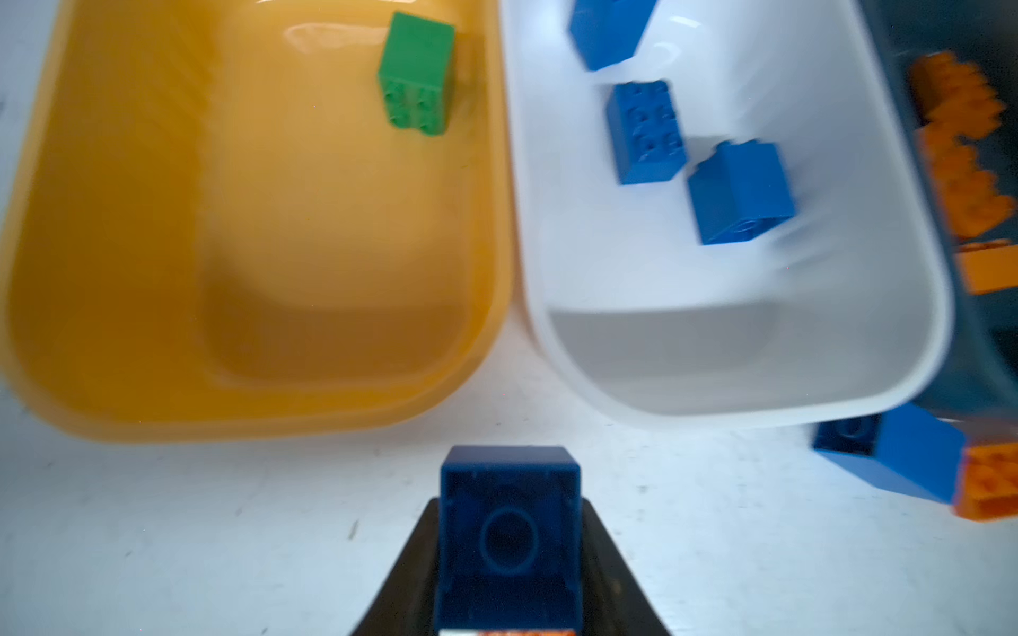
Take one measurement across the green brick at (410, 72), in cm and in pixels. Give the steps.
True size ≈ 3.5 cm
Edge pixels: (379, 68), (451, 78)
Size in pixels = √((451 − 379)² + (78 − 68)²) = 73 px
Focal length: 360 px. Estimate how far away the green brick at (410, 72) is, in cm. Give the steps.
Distance from the camera = focal length × true size ÷ size in pixels = 360 × 3.5 ÷ 73 = 17.3 cm
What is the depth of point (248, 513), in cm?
16.1
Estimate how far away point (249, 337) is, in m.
0.173
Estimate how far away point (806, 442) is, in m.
0.187
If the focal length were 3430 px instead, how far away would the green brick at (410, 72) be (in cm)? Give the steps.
Distance from the camera = focal length × true size ÷ size in pixels = 3430 × 3.5 ÷ 73 = 164.5 cm
